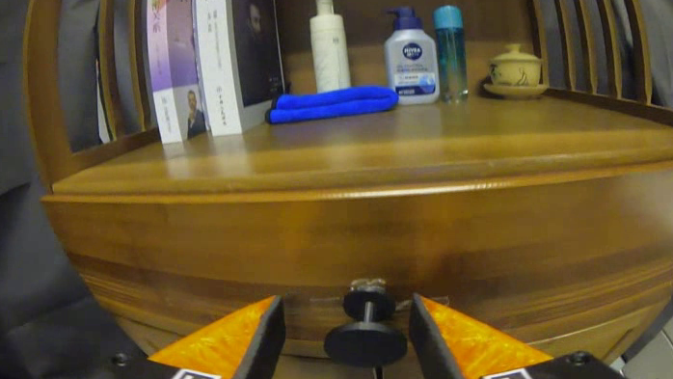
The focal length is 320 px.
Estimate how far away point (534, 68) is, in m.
0.326
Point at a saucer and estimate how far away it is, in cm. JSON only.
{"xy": [515, 91], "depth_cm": 34.2}
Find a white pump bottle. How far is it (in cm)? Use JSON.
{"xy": [329, 38], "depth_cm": 33.8}
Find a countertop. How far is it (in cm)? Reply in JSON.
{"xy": [406, 153], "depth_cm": 15.8}
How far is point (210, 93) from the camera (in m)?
0.276
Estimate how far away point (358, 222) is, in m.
0.139
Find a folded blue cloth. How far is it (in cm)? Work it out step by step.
Pixel: (334, 103)
Endpoints: (270, 111), (398, 96)
Size in pixels = √((398 − 270)² + (111 − 96)²) = 129 px
Physical size ≈ 13.2 cm
Depth = focal length × physical size ÷ size in pixels = 320 × 13.2 ÷ 129 = 32.7 cm
